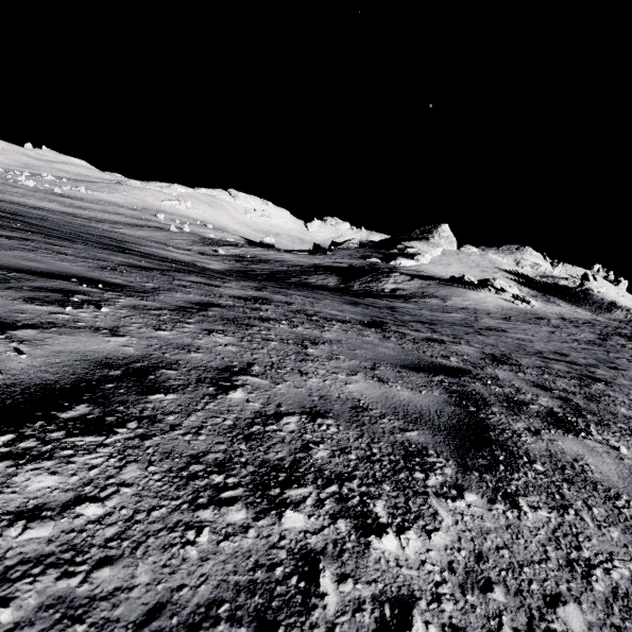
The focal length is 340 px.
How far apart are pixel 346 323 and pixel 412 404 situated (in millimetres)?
3113

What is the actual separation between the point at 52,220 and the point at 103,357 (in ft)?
117

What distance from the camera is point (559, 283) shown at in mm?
65846

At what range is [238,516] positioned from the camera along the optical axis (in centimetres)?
100

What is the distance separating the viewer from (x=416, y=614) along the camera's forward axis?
0.84 m

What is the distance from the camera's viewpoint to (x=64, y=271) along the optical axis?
12.7 ft

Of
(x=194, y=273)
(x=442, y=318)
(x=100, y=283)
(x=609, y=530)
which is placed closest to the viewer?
(x=609, y=530)

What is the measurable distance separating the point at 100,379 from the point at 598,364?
11.3 metres

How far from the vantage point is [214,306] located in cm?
402

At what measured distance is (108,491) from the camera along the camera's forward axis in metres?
0.98

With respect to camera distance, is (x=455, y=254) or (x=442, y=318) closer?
(x=442, y=318)

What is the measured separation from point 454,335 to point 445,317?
7881 mm

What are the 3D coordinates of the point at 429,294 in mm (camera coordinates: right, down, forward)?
(8971, -1649, 26883)

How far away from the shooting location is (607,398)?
4.38 meters

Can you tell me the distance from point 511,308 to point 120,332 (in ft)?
92.0

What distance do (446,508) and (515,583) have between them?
0.30 metres

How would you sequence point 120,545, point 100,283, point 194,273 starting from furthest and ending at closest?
point 194,273
point 100,283
point 120,545

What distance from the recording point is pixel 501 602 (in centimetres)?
93

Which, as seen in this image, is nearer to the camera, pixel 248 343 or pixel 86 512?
pixel 86 512

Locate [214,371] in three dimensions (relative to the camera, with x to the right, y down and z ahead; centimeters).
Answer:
(-62, 34, 205)

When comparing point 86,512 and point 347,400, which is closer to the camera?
point 86,512

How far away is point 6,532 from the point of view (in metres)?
0.79

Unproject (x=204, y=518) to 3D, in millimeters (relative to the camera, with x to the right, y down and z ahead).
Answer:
(-320, 583, 962)
